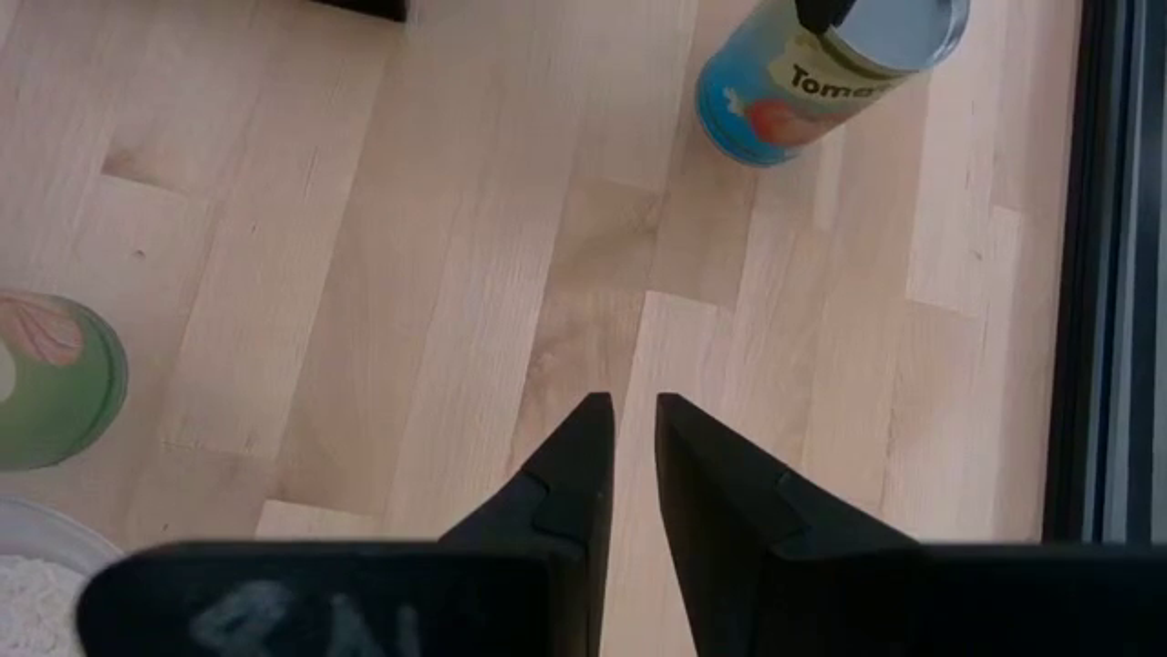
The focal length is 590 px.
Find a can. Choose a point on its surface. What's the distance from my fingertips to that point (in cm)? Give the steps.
Where the fingertips would meet: at (641, 427), depth ≈ 10.9 cm
Can: at (62, 354), depth ≈ 19.7 cm
Forward = object depth - fingertip depth = 19.7 - 10.9 = 8.8 cm
Right of the fingertips ≈ -18.7 cm
Down from the fingertips ≈ -0.9 cm
Distance = √(forward² + right² + down²) = √(8.8² + (-18.7)² + (-0.9)²) = 20.7 cm
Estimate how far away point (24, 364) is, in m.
0.180
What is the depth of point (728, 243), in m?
0.293
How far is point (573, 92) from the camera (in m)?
0.285
